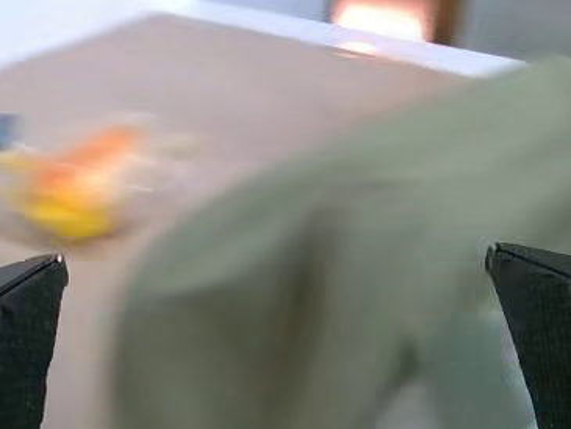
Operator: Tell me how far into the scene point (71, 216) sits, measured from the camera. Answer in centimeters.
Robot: 37.5
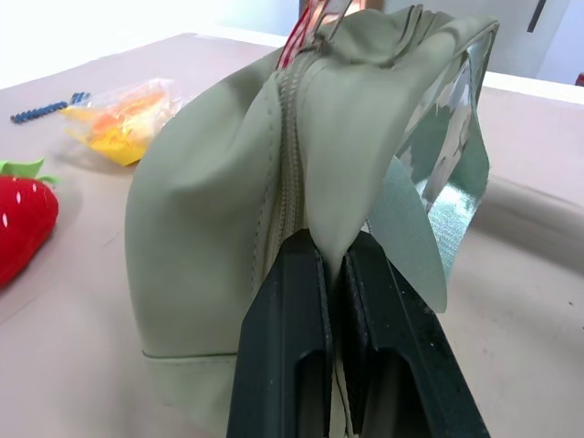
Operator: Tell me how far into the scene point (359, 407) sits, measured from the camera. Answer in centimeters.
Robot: 6.5
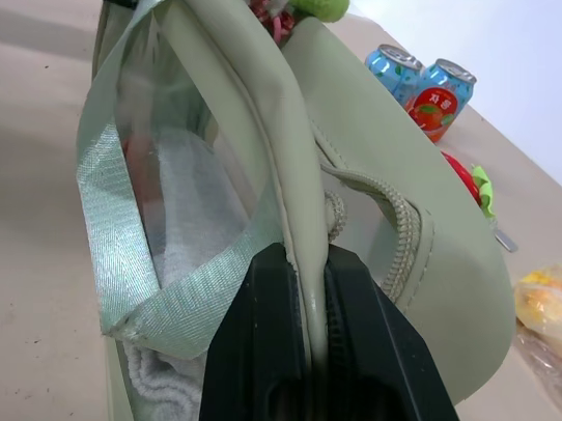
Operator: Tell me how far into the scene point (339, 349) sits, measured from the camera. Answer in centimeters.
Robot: 6.6
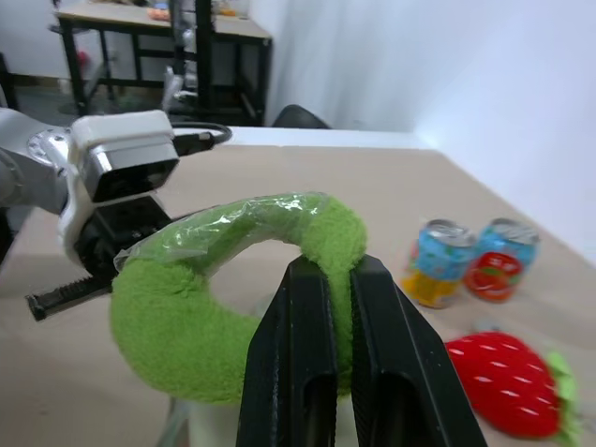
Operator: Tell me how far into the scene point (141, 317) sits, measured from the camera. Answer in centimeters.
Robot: 9.5
